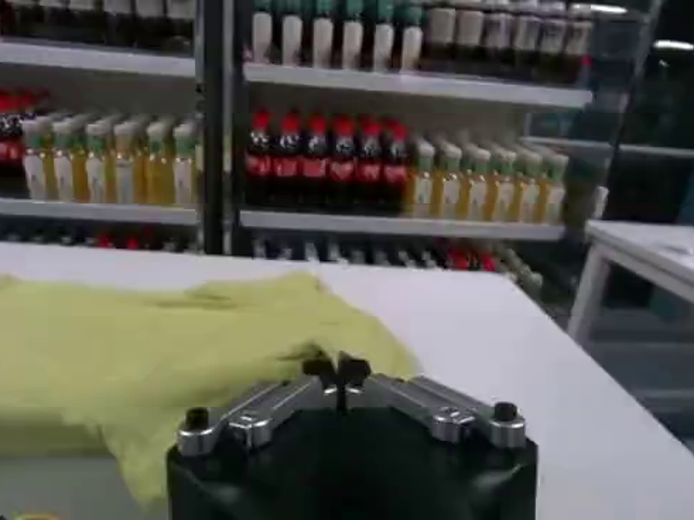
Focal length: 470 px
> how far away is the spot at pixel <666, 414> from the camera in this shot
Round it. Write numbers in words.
one hundred forty centimetres
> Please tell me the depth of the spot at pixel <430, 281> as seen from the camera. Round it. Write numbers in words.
seventy centimetres
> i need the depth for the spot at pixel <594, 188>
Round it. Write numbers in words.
one hundred twenty-one centimetres
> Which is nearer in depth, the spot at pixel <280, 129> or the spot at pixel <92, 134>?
the spot at pixel <92, 134>
